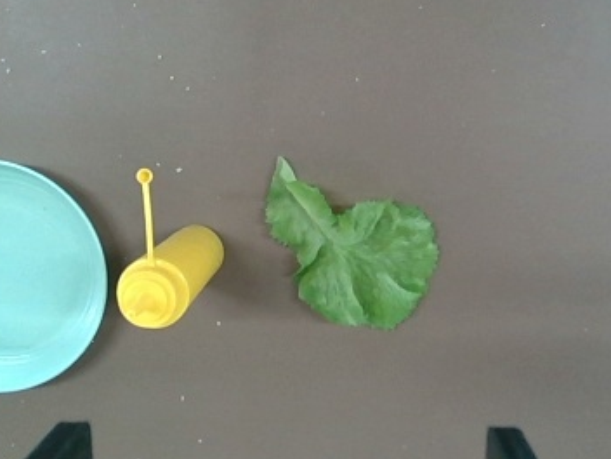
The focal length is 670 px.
Query: Suppose the yellow squeeze bottle at (158, 282) is rotated so it points at the lettuce leaf. Does it then point left or right in the camera's view?
Result: right
Query: If I put my fingers on the right side of the yellow squeeze bottle at (158, 282), from the camera's view, are they between the yellow squeeze bottle at (158, 282) and the lettuce leaf?
Result: yes
